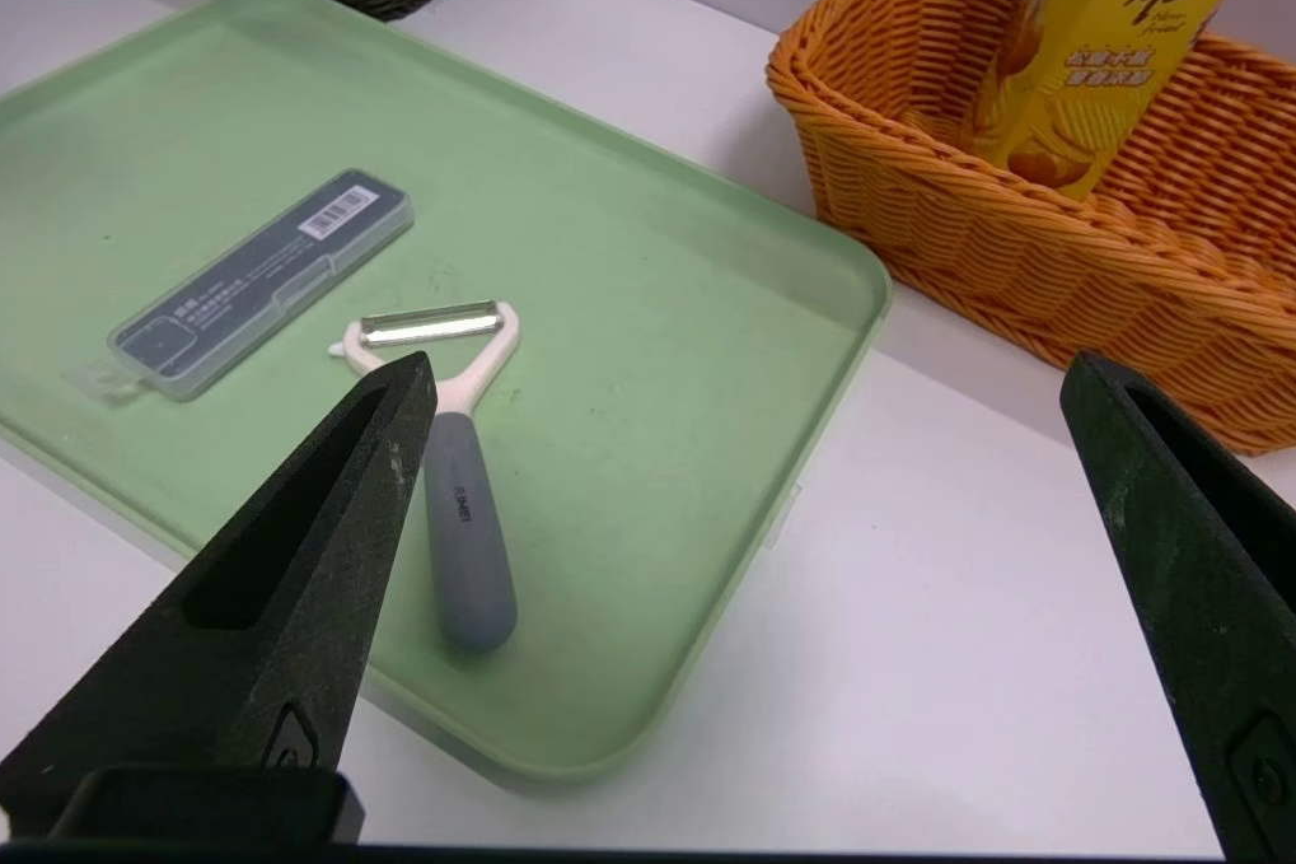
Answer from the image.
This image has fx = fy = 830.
(1) Distance of the case at pixel x=261, y=281 from the lens, in metres? Answer in a sentence.
Solution: In this image, the depth of the case at pixel x=261, y=281 is roughly 0.310 meters.
(2) Need depth of the orange basket at pixel x=1126, y=281 from the camera. (Unit: metres) Answer in a sentence.
Solution: From the viewpoint of this photo, the orange basket at pixel x=1126, y=281 is 0.292 meters away.
(3) Compute the norm of the vector from the orange basket at pixel x=1126, y=281 to the case at pixel x=261, y=281. (Unit: metres) Answer in a sentence.
Solution: The actual distance between the orange basket at pixel x=1126, y=281 and the case at pixel x=261, y=281 is close to 0.318 meters.
(4) how long is the thing, the case at pixel x=261, y=281
(Unit: metres) Answer in a sentence.
Solution: From one end to the other, the case at pixel x=261, y=281 is roughly 0.125 meters.
